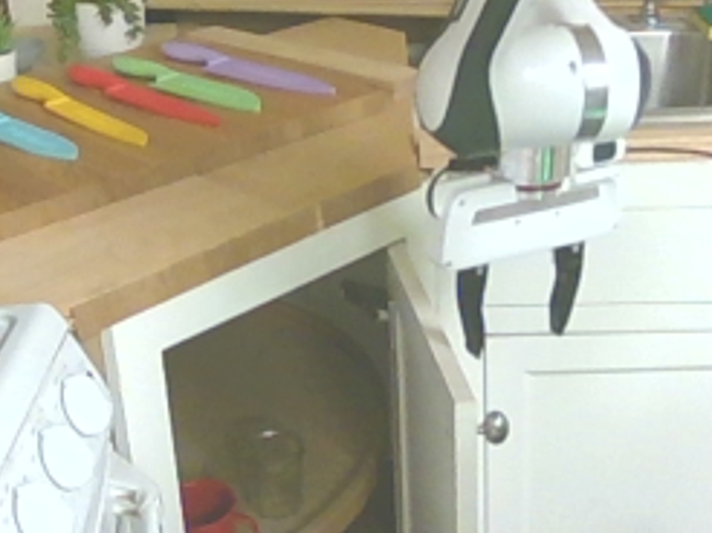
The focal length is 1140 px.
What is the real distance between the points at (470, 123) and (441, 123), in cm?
2.5
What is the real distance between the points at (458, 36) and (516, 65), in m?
0.051
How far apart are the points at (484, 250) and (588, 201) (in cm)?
11.5
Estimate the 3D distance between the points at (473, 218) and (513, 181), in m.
0.049
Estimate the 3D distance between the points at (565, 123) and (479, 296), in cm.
22.4
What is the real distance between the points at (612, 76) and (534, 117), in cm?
6.7
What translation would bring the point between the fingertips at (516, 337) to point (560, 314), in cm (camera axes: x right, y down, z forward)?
4.1, -2.2, 0.0
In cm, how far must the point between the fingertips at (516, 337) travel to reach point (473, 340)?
4.9
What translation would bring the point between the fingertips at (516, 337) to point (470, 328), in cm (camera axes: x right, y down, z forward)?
-4.7, -1.1, -2.4
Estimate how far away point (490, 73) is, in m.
0.833
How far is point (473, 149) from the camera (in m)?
0.872
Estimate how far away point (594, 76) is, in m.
0.858
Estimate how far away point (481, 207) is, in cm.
99.4
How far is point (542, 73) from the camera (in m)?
0.852
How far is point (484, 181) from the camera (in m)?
0.986
